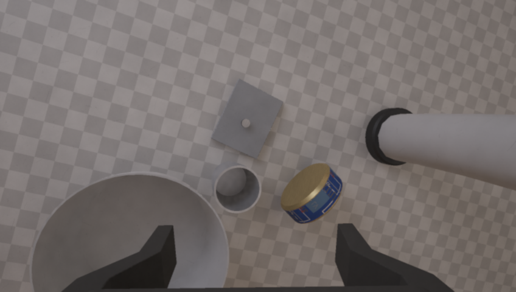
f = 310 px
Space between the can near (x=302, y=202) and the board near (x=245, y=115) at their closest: 6.1 cm
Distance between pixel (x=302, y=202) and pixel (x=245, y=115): 13.9 cm
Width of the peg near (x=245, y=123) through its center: 1.1 cm
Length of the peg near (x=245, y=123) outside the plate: 0.6 cm
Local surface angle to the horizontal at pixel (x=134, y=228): 0 degrees
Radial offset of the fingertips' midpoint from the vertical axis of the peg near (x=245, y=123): 7.7 cm
